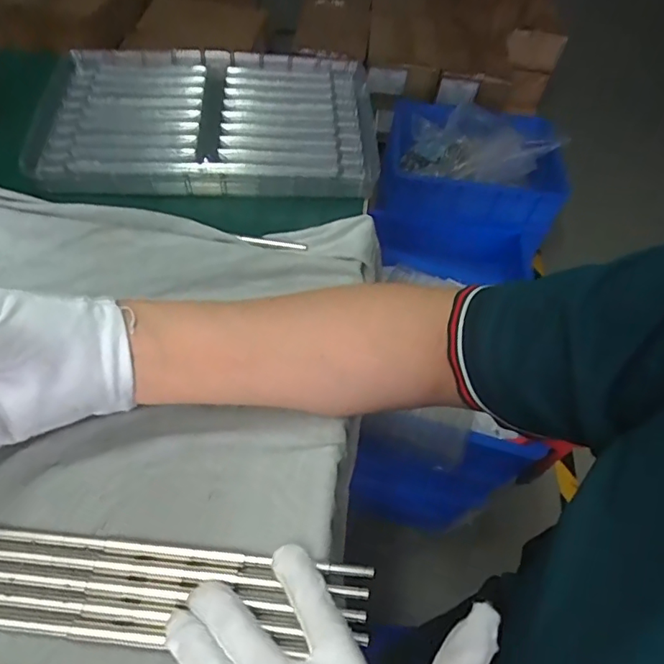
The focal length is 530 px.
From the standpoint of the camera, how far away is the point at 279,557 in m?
0.276

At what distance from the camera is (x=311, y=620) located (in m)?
0.251

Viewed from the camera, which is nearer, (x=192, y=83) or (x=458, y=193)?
(x=192, y=83)

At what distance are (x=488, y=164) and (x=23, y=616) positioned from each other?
130.4 centimetres

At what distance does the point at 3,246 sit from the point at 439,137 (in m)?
1.114

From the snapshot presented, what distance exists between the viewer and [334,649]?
23.9 centimetres

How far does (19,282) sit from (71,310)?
0.152 meters

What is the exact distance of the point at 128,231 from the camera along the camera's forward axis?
388 millimetres

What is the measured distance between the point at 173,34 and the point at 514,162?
817 mm

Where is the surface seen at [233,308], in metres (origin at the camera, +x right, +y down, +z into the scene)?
(-0.056, -0.013, 0.301)

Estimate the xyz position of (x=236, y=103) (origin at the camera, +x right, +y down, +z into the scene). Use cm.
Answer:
(-8.6, -20.4, 47.1)

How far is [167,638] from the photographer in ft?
0.828

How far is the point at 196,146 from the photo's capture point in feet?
1.426

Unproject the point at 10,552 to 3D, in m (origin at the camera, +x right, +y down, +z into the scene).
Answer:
(-0.168, 0.115, 0.275)

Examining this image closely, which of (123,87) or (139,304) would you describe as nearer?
(139,304)

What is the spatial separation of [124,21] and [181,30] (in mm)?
109

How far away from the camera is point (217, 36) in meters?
1.067

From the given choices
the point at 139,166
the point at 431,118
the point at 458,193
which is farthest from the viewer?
the point at 431,118

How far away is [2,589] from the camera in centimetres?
26.5

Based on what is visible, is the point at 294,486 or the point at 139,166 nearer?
the point at 294,486

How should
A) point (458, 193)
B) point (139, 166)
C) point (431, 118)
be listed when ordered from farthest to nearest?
point (431, 118) > point (458, 193) > point (139, 166)

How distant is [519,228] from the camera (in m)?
1.319

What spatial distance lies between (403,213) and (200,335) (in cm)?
108.2
